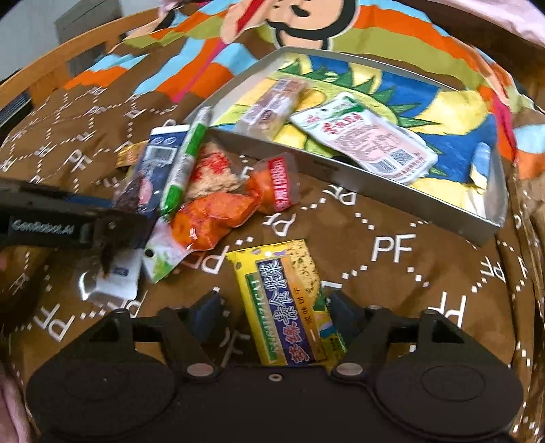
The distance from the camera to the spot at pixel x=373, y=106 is 29.5 centimetres.
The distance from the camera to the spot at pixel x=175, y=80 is 35.1 centimetres.
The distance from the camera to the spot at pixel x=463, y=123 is 25.8 centimetres.
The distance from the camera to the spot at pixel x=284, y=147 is 22.3 centimetres.
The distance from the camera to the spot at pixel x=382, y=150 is 24.5 centimetres.
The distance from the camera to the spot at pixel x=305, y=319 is 14.5 centimetres.
